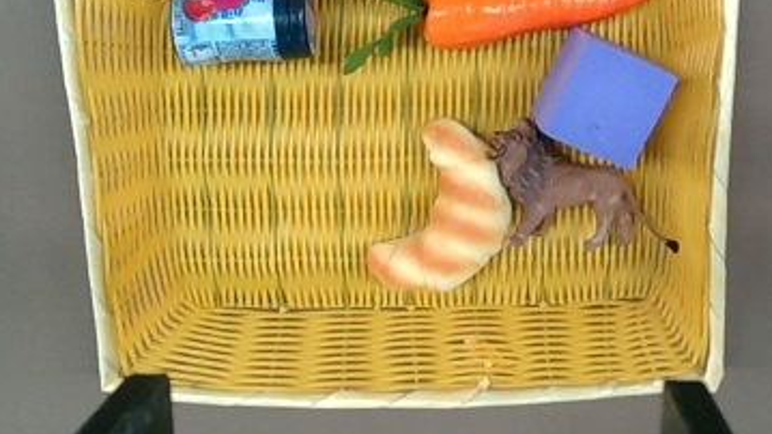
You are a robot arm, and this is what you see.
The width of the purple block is seventy millimetres.
